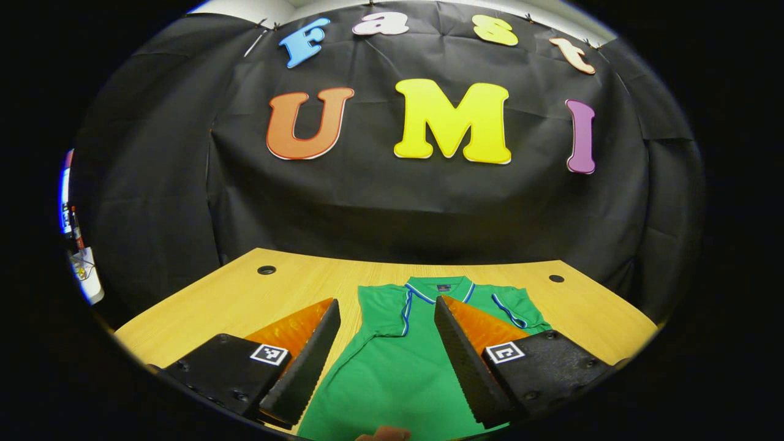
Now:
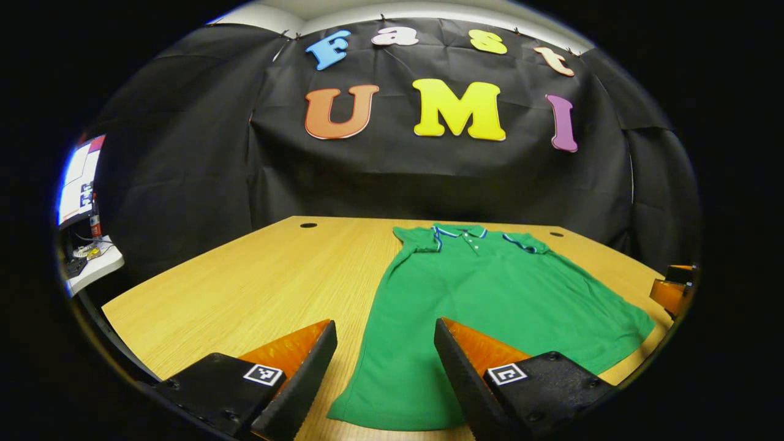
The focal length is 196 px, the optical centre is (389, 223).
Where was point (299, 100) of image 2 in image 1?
[263, 107]
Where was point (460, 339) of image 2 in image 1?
on the gripper
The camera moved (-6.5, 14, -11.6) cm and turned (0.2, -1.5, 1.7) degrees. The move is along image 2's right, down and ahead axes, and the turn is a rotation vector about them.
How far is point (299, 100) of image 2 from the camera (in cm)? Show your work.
In image 1: (263, 107)
Lens distortion: too large to triangulate
Depth by eye ≈ 57.6 cm
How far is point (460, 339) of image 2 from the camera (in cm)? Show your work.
In image 1: it moves with the camera, so can't triangulate
Depth by eye ≈ 9.7 cm
